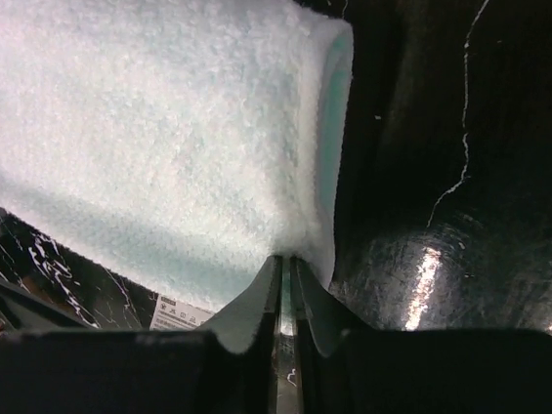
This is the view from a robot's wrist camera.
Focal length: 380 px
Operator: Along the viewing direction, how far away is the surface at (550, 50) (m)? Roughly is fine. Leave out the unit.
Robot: 0.08
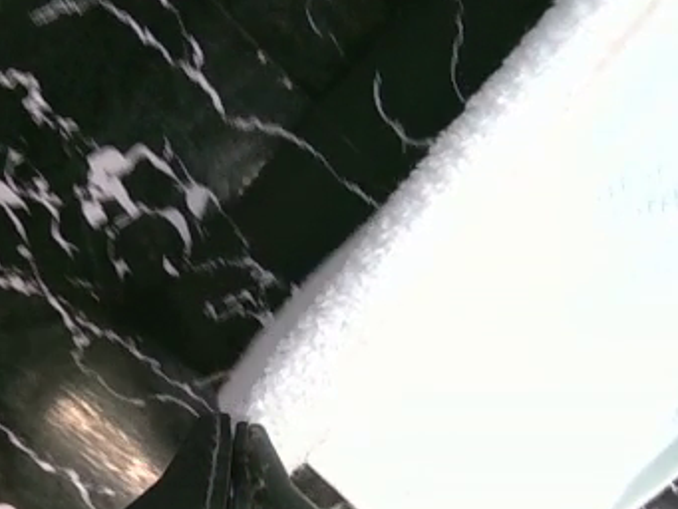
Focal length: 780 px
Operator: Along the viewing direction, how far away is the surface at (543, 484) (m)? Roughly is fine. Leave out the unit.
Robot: 0.29
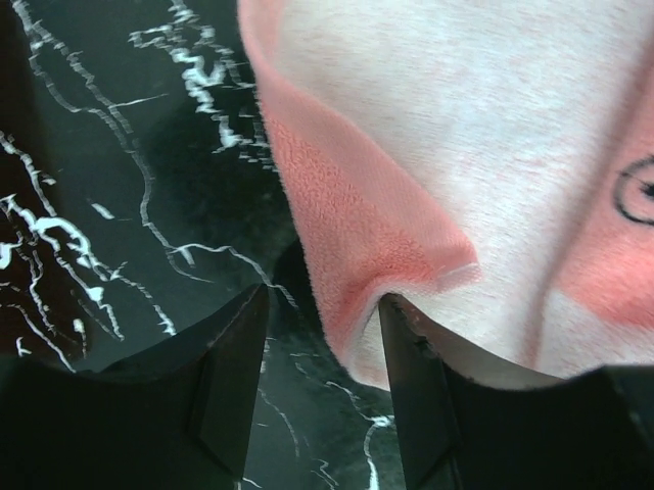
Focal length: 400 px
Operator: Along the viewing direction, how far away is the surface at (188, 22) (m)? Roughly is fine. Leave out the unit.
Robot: 0.15
